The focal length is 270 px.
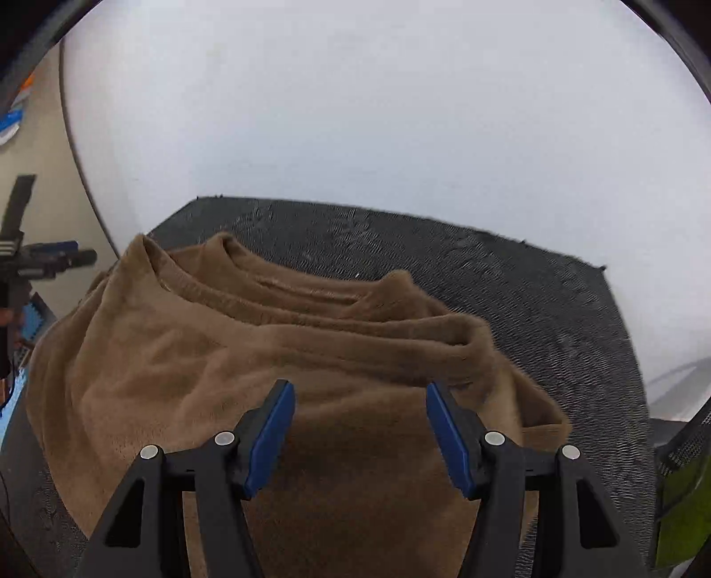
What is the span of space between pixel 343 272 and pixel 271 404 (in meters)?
0.22

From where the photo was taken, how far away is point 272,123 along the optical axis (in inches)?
13.28

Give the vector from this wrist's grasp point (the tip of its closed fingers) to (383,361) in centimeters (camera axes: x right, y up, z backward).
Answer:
(1.5, 0.4, -4.8)

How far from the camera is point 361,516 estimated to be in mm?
110

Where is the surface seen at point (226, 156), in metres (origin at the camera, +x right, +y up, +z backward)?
(-0.244, 0.285, -0.405)

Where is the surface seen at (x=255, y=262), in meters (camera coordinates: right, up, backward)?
(-0.112, 0.052, -0.280)

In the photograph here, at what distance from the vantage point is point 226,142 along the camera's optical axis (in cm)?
38.2

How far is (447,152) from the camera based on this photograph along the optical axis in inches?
11.72

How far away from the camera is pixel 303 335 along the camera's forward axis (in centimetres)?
18.2

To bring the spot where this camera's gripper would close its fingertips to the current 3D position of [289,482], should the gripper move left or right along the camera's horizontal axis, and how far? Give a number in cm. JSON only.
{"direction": "left", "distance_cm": 3.7}

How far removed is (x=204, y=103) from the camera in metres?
0.32

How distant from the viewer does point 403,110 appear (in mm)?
273

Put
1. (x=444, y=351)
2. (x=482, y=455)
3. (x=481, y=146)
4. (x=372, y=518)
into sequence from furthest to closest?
(x=481, y=146) → (x=444, y=351) → (x=372, y=518) → (x=482, y=455)

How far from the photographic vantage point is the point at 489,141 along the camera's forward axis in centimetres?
26.3

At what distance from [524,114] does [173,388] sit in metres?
0.43

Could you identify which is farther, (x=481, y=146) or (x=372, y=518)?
(x=481, y=146)

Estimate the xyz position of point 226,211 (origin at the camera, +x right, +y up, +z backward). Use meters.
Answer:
(-0.234, 0.176, -0.422)

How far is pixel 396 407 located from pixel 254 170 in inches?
17.87

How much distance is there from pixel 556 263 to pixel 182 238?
0.58 m

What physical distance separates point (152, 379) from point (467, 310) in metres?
0.29

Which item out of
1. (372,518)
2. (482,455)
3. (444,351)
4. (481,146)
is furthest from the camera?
(481,146)

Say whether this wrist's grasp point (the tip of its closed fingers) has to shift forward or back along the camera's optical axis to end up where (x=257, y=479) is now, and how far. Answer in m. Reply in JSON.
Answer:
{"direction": "back", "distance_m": 0.066}

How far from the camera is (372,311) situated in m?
0.23

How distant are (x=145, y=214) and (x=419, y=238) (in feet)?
2.69

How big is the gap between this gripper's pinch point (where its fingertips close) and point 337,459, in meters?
0.04

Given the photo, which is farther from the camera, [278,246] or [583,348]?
[278,246]
